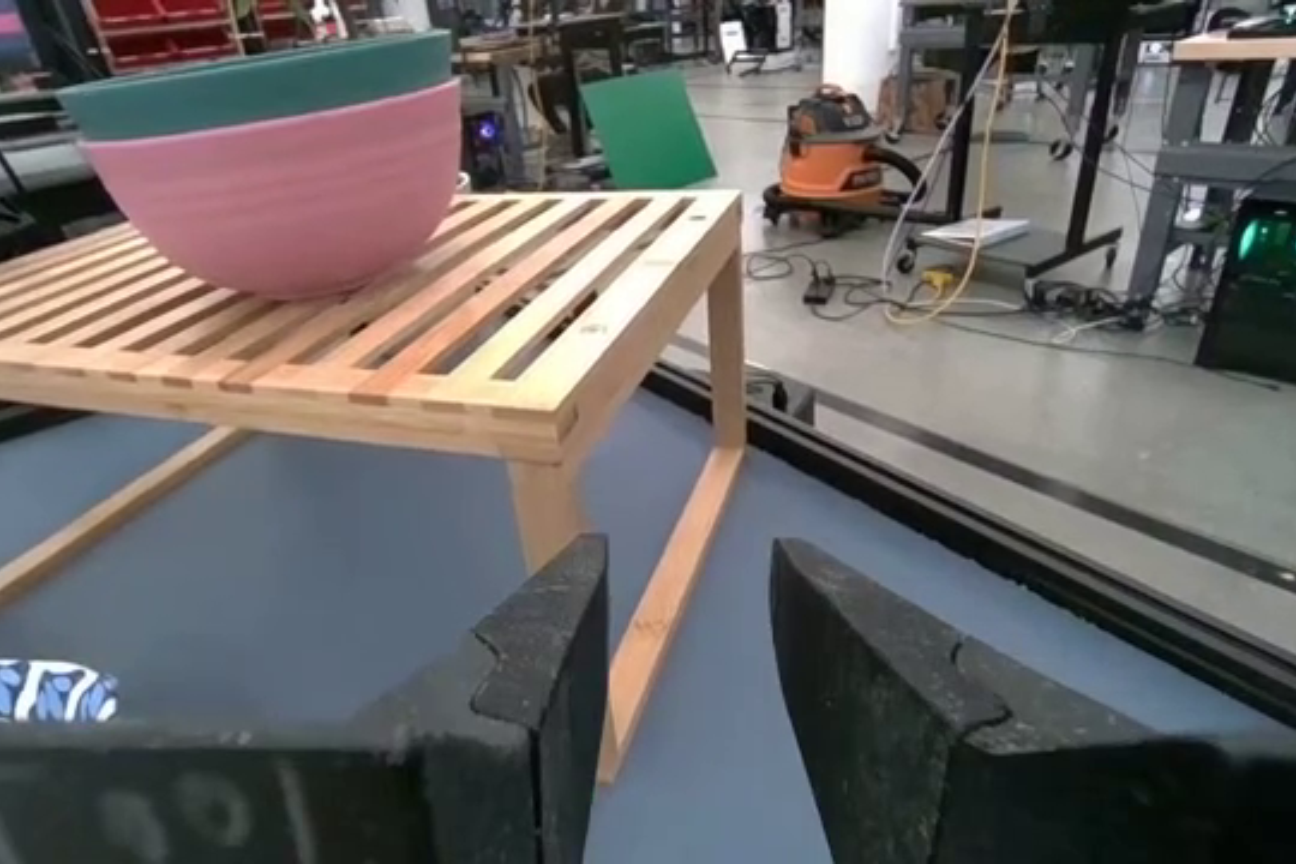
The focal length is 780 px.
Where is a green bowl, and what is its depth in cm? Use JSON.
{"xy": [298, 82], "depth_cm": 26.7}
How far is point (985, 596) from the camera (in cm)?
38.1
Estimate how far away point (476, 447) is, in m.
0.239
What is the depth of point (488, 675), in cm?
6.6
